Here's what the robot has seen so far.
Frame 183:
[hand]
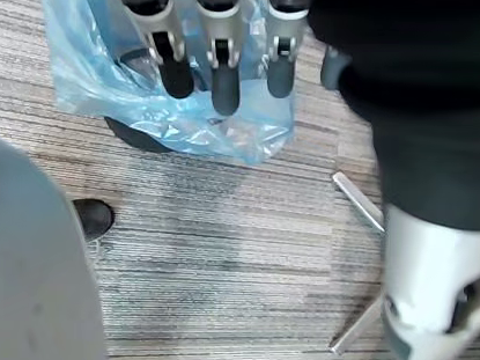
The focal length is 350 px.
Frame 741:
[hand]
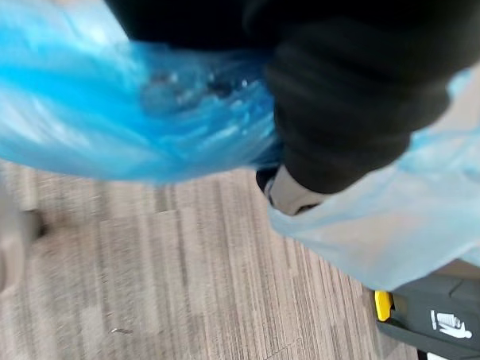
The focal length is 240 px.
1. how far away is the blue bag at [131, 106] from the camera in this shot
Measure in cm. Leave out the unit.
8
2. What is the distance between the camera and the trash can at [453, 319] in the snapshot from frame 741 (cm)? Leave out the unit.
70
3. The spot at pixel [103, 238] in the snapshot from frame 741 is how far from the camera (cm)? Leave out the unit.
50
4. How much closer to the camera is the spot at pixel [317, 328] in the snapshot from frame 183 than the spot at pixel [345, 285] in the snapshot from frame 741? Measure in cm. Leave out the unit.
30
